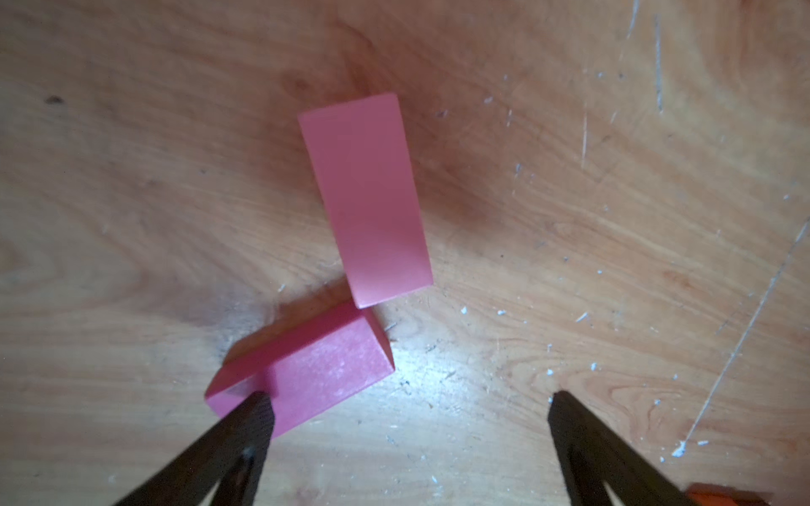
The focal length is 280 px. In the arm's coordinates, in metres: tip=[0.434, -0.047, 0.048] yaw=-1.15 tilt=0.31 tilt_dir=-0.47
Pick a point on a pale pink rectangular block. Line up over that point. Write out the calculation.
Pale pink rectangular block: pixel (365, 199)
Going straight down, the gripper lands at: (392, 351)
Offset right in the picture: about -0.011 m
Offset up in the picture: about 0.063 m
Picture right, in the arm's axes = (cos(yaw), sin(yaw)) = (cos(-1.15), sin(-1.15)) = (0.408, -0.913)
Picture up, in the arm's axes = (-sin(yaw), cos(yaw)) = (0.913, 0.408)
Move = offset right * picture right + offset up * picture up = -0.011 * (0.408, -0.913) + 0.063 * (0.913, 0.408) = (0.053, 0.036) m
Target = tip + move = (0.434, -0.047) + (0.053, 0.036) = (0.487, -0.011) m
Length of the move = sqrt(0.053^2 + 0.036^2) = 0.064 m
Lined up before moving (within 0.02 m)? 0.064 >= 0.02, so no
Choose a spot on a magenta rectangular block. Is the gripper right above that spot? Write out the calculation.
Magenta rectangular block: pixel (306, 376)
Going straight down, the gripper lands at: (392, 351)
Offset right in the picture: about -0.034 m
Offset up in the picture: about 0.005 m (measured parallel to the ground, though from here the point appears below the landing spot)
Picture right, in the arm's axes = (cos(yaw), sin(yaw)) = (cos(-1.15), sin(-1.15)) = (0.408, -0.913)
Picture up, in the arm's axes = (-sin(yaw), cos(yaw)) = (0.913, 0.408)
Move = offset right * picture right + offset up * picture up = -0.034 * (0.408, -0.913) + 0.005 * (0.913, 0.408) = (-0.009, 0.033) m
Target = tip + move = (0.434, -0.047) + (-0.009, 0.033) = (0.425, -0.014) m
Length of the move = sqrt((-0.009)^2 + 0.033^2) = 0.034 m
Lined up (within 0.02 m)? 0.034 >= 0.02, so no
